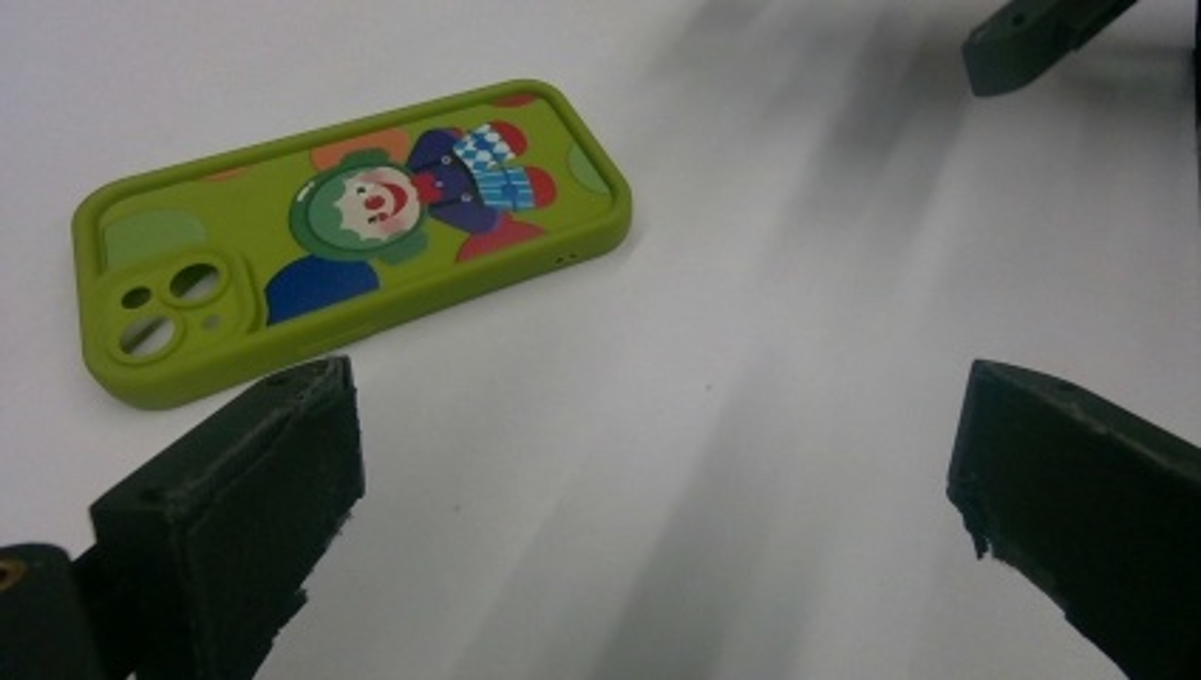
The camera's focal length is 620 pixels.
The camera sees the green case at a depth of 16.9 cm.
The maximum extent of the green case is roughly 14.8 cm.
